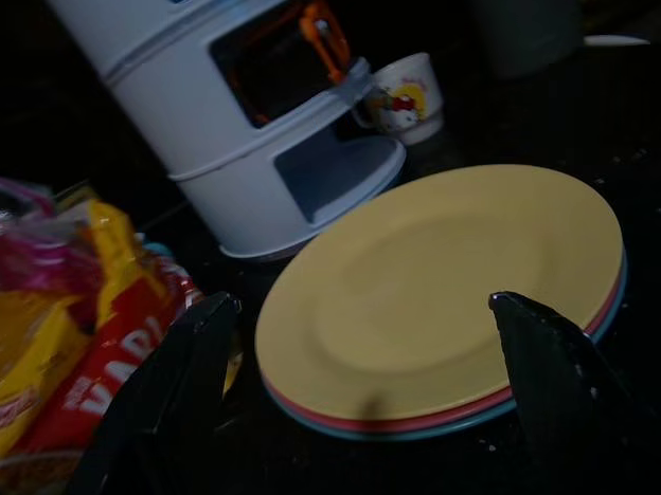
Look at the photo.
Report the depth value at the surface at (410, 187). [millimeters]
It's about 360 mm away.
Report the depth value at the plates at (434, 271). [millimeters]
It's about 283 mm away.
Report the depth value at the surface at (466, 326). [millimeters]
It's about 229 mm away.
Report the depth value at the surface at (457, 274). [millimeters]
It's about 270 mm away.
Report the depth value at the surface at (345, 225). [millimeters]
It's about 365 mm away.
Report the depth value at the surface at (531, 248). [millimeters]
It's about 249 mm away.
